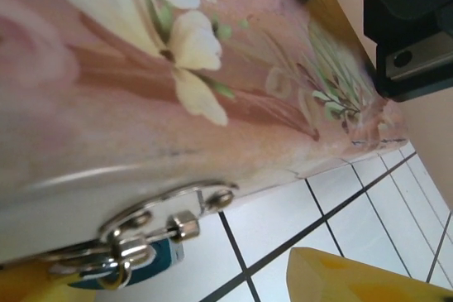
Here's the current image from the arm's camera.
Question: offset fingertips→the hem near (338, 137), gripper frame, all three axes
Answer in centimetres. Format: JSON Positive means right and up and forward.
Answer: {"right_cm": null, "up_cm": null, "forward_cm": null}

